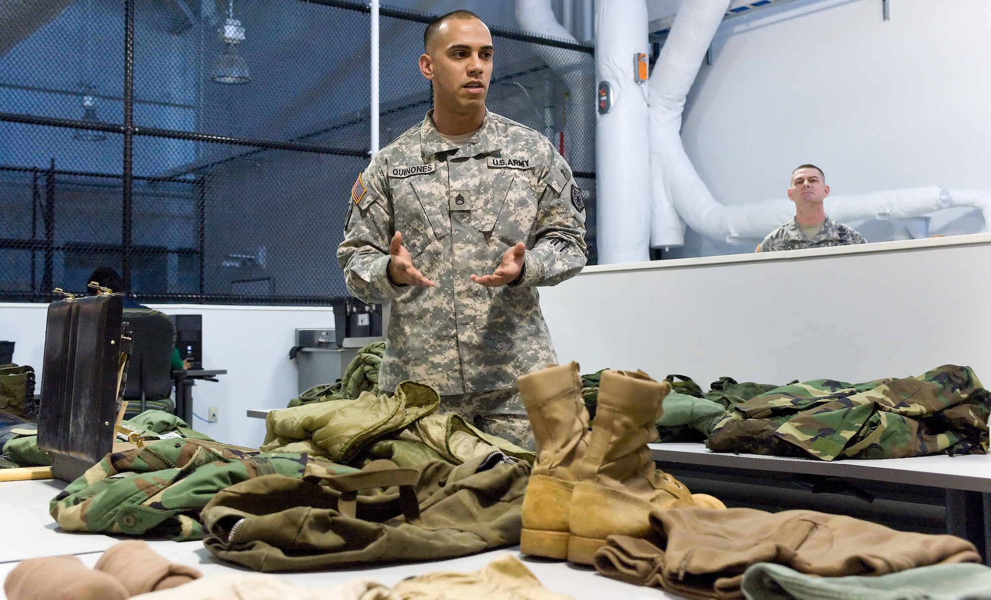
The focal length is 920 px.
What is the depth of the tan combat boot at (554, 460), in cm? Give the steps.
Opposite edges: (554, 365), (557, 558)
True size ≈ 22.6 cm
Apparent size = √((557 − 554)² + (558 − 365)²) = 193 px
Distance from the camera = focal length × true size ÷ apparent size = 920 × 22.6 ÷ 193 = 107.7 cm
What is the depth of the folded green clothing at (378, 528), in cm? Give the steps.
Opposite edges: (206, 533), (523, 498)
True size ≈ 38.5 cm
Apparent size = √((523 − 206)² + (533 − 498)²) = 319 px
Distance from the camera = focal length × true size ÷ apparent size = 920 × 38.5 ÷ 319 = 111.0 cm
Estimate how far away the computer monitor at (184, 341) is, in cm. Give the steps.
Opposite edges: (191, 314), (191, 369)
True size ≈ 30.2 cm
Apparent size = 369 − 314 = 55 px
Distance from the camera = focal length × true size ÷ apparent size = 920 × 30.2 ÷ 55 = 505.2 cm
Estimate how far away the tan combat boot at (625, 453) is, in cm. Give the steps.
Opposite edges: (640, 370), (640, 537)
True size ≈ 18.9 cm
Apparent size = 537 − 370 = 167 px
Distance from the camera = focal length × true size ÷ apparent size = 920 × 18.9 ÷ 167 = 104.1 cm
